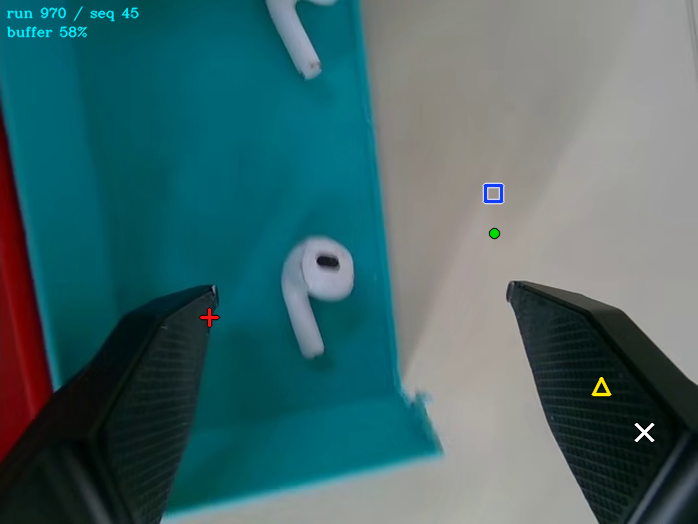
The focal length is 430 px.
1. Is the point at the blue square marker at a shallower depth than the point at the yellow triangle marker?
Nope
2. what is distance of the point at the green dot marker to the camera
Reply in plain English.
Seen from the camera, the point at the green dot marker lies at a depth of 15.2cm.
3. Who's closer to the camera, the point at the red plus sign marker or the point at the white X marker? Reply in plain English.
When the point at the red plus sign marker and the point at the white X marker are compared by distance to the camera, the closer is the point at the white X marker.
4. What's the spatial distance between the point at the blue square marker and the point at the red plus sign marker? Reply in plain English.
A straight line from the point at the blue square marker to the point at the red plus sign marker would be 10.7cm long.
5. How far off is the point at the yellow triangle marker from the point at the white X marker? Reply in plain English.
As the crow flies, the point at the white X marker to the point at the yellow triangle marker is 0.9cm.
